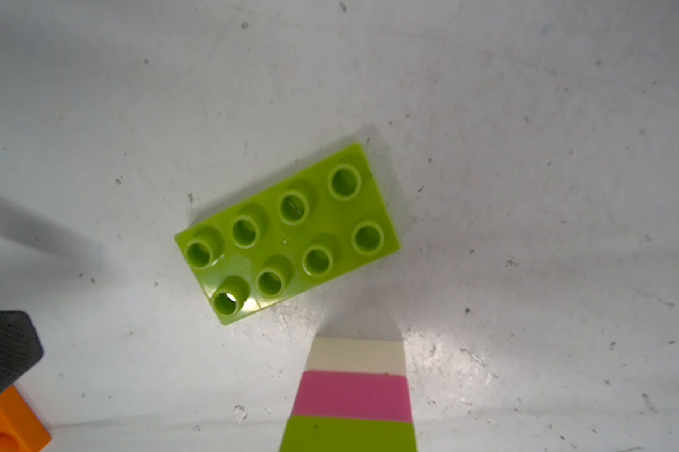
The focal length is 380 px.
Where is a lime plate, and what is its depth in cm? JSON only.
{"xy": [288, 233], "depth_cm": 11.3}
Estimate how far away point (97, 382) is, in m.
0.145
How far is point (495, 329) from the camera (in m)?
0.126
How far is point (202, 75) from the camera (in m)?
0.110
